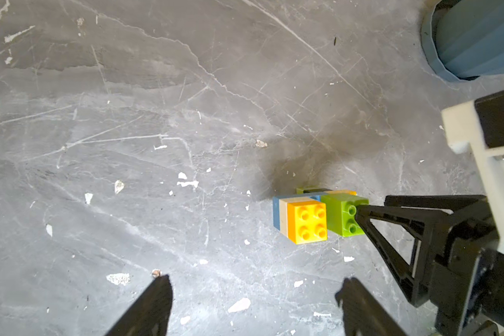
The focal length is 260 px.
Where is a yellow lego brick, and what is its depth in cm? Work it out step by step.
Position in the image: (308, 214)
Edges: (305, 201), (307, 242)
Span in pixels = √((307 - 305)² + (242 - 201)²) = 41 px
Real span ≈ 3.7 cm
Depth = focal length × real span / span in pixels = 260 × 3.7 / 41 = 23.5 cm
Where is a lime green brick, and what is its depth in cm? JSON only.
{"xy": [341, 204], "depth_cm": 24.9}
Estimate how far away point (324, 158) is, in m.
0.35
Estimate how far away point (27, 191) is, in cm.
25.4
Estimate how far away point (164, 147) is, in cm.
29.3
